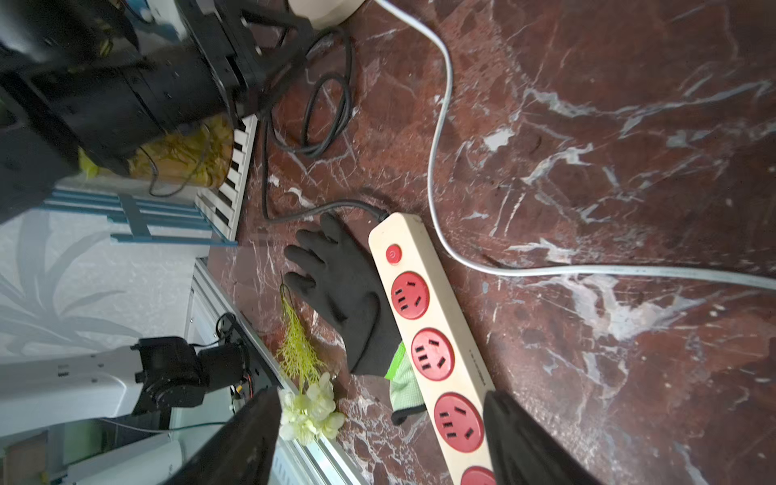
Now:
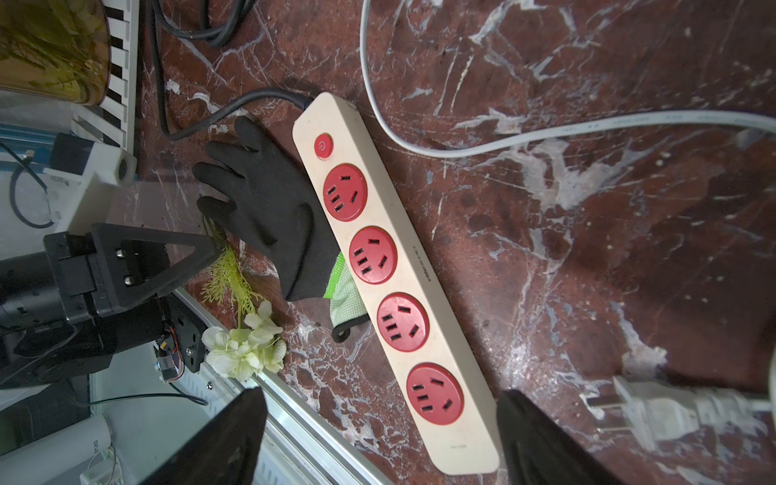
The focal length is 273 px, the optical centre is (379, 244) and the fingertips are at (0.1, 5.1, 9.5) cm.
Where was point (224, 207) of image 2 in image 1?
[305, 282]
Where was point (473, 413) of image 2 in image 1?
out of view
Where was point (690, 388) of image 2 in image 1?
out of view
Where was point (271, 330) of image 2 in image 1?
[330, 404]
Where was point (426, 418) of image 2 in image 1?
out of view
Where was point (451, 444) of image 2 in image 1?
out of view
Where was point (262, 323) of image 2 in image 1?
[321, 396]
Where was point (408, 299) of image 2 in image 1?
[464, 402]
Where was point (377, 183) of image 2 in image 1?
[438, 292]
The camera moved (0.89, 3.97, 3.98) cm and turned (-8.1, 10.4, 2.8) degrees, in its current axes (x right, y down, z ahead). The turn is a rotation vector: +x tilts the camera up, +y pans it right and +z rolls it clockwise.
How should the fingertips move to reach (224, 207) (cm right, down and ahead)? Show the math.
In image 1: (305, 282)
Lens distortion: small, but non-square pixels can throw off triangulation
Depth by eye ~ 27.9 cm
Right of the camera ~ -15.7 cm
Down from the camera ~ -3.5 cm
From the fingertips = (right, down, depth) - fingertips = (-15.7, -3.5, 27.9) - (0.1, 5.1, 9.5) = (-15.8, -8.6, 18.4) cm
Would closing now pinch that exact spot? no
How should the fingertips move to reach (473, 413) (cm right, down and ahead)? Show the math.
In image 1: out of view, so can't triangulate
Depth by eye ~ 16.0 cm
Right of the camera ~ 5.6 cm
Down from the camera ~ 9.3 cm
From the fingertips = (right, down, depth) - fingertips = (5.6, 9.3, 16.0) - (0.1, 5.1, 9.5) = (5.5, 4.2, 6.5) cm
Would closing now pinch that exact spot? no
